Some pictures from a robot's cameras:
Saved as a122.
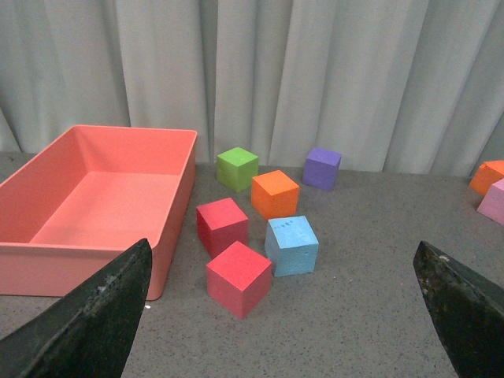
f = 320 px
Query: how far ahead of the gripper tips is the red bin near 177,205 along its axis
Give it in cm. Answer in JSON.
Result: {"result_cm": 31.5}
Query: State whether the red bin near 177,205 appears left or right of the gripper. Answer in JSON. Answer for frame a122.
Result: {"result": "left"}
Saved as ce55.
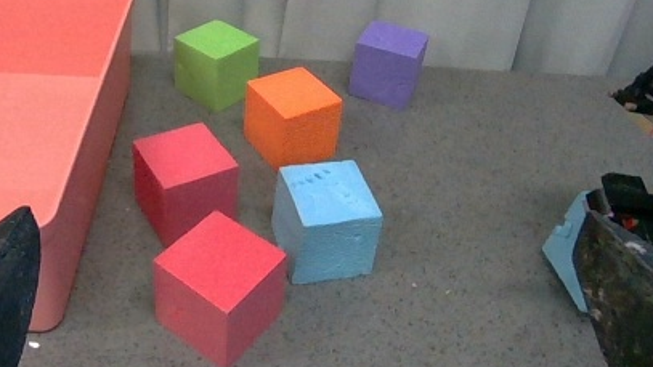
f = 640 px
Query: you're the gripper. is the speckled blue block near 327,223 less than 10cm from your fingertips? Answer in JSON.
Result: {"result": false}
